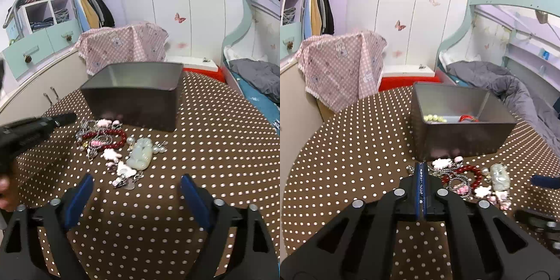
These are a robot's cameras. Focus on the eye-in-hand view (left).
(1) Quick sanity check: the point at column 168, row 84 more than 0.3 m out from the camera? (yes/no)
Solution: no
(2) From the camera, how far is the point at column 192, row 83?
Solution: 0.257 m
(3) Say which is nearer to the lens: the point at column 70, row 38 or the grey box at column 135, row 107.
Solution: the grey box at column 135, row 107
